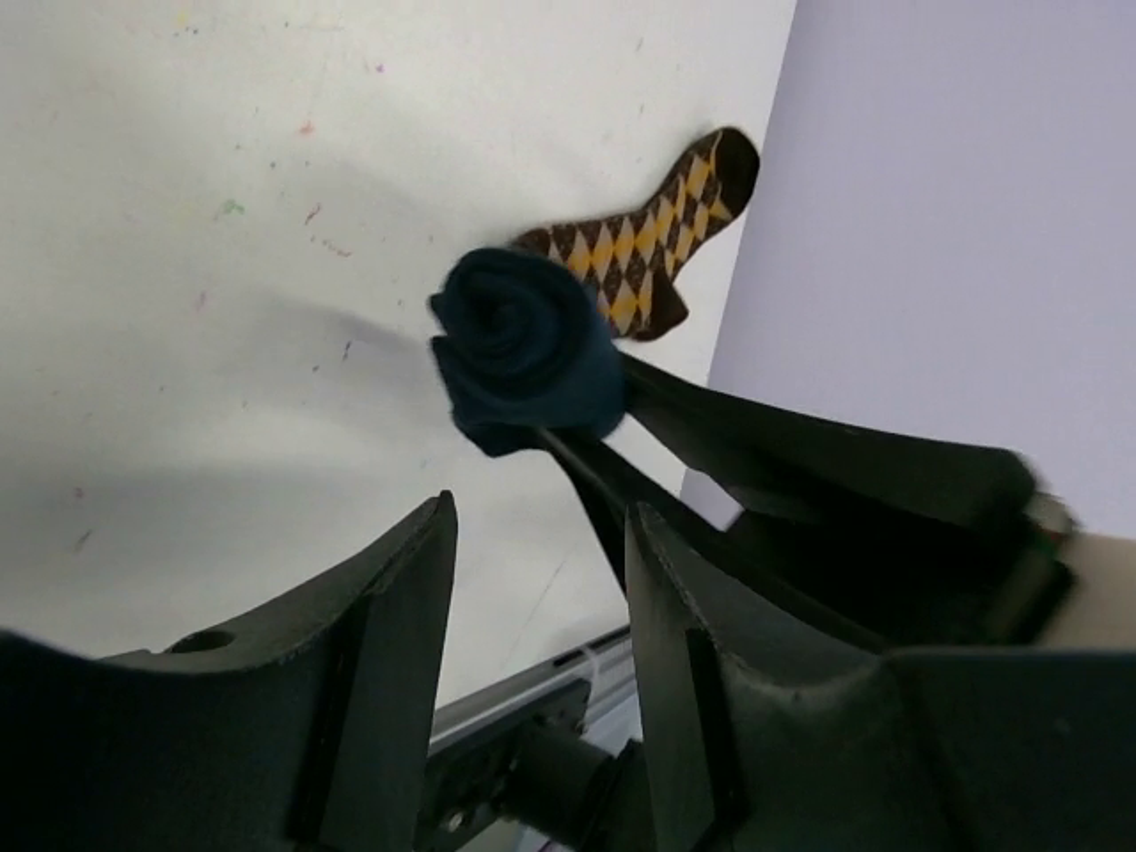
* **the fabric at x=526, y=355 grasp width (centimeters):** 4.4
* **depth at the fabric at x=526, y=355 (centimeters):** 16.7
